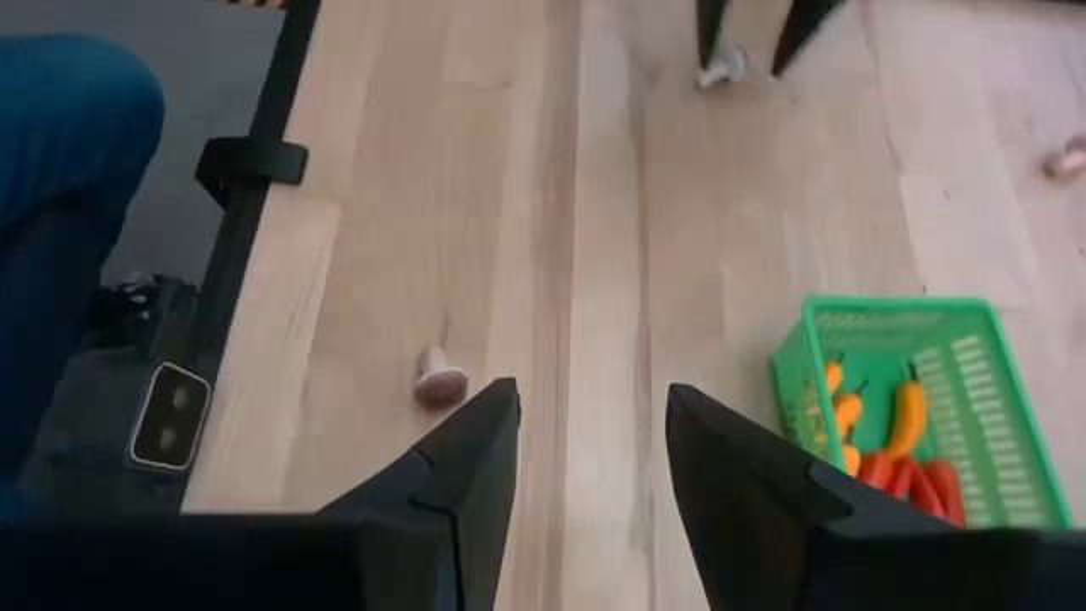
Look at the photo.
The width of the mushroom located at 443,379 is 0.9 inches.
